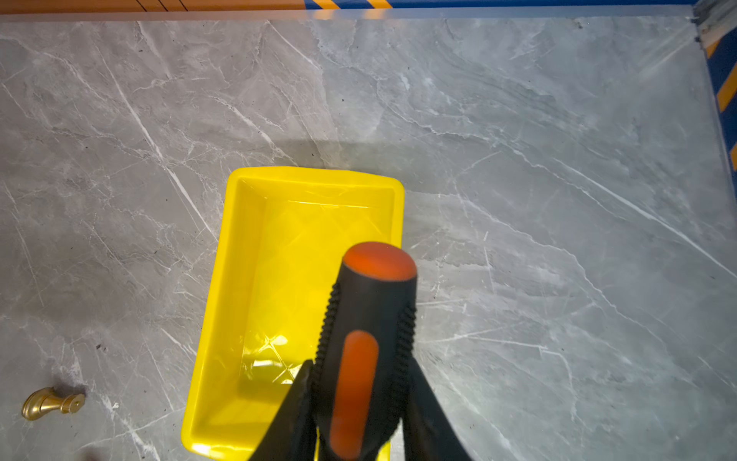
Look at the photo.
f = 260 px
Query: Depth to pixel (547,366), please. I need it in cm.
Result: 27.9
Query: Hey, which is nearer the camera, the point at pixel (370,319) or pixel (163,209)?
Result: point at pixel (370,319)
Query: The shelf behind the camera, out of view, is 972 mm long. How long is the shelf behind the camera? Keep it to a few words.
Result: 972 mm long
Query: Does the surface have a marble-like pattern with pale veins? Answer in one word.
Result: Yes
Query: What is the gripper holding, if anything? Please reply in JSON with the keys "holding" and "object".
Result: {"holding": true, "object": "tool with a black and orange handle"}
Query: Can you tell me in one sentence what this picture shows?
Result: A gripper holds a black and orange handled tool over a yellow open container on a grey marble-patterned surface, with a small brass-coloured object off to the left.
